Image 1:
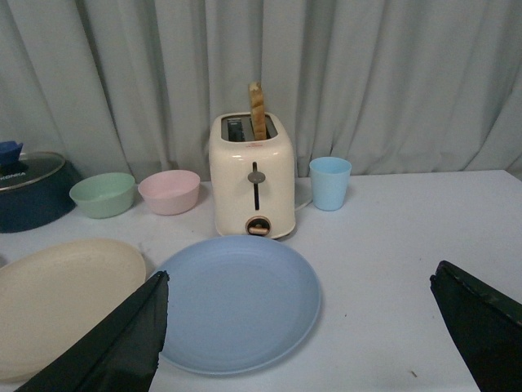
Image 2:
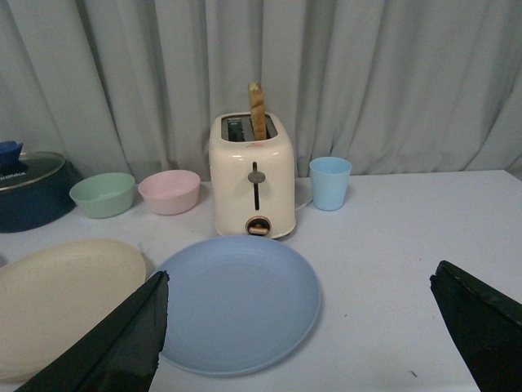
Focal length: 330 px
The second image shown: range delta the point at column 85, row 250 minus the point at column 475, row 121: -0.15m
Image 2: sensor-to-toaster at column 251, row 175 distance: 0.46m
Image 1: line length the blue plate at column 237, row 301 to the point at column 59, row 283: 0.26m
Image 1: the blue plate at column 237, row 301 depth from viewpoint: 0.42m
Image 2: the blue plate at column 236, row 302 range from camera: 0.42m
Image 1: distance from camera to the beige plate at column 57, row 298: 0.44m
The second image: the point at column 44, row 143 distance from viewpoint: 0.66m
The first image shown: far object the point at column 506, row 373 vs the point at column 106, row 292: The point at column 106, row 292
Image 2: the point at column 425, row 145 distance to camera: 0.69m
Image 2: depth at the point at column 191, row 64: 0.57m
